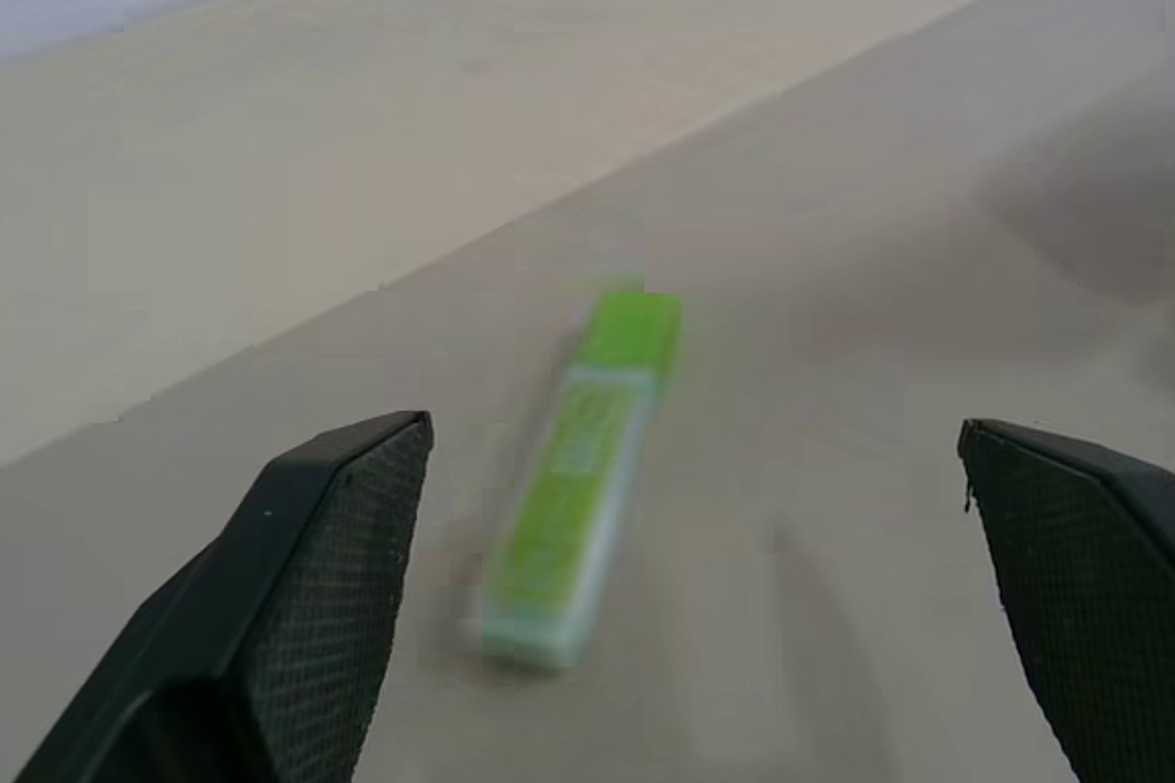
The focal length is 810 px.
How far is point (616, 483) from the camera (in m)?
0.18
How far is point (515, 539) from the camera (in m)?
0.17
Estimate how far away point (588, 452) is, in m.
0.18
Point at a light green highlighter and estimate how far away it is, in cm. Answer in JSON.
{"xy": [537, 603], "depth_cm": 15.5}
